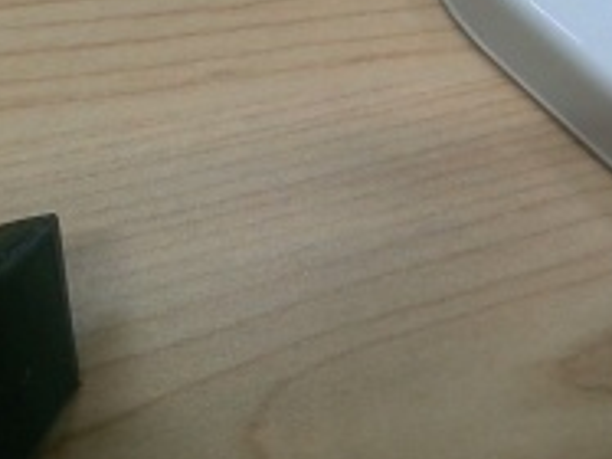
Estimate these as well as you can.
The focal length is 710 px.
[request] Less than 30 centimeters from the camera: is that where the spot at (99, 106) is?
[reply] yes
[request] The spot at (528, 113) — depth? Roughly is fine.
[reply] I'd estimate 11 centimeters.
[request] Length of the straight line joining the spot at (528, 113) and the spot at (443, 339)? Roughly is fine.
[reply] About 4 centimeters.
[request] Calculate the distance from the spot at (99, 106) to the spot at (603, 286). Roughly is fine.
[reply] Somewhere around 8 centimeters.
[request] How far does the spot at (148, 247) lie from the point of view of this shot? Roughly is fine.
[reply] 11 centimeters from the camera.
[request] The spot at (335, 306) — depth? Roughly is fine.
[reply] That's 10 centimeters.
